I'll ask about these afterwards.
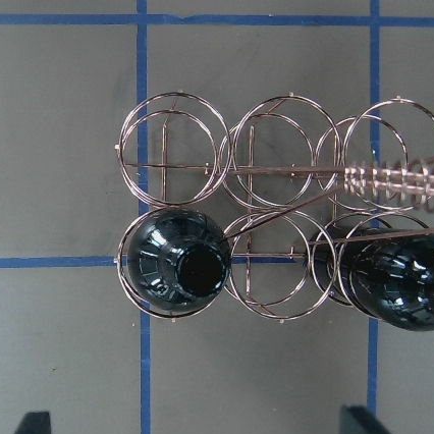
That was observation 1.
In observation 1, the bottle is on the right.
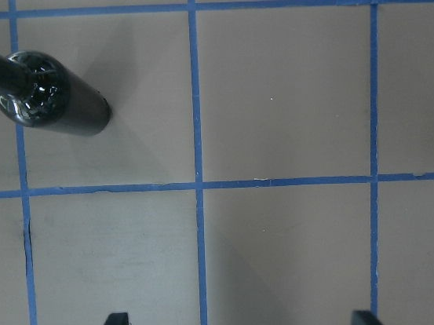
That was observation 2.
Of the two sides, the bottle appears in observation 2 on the left.
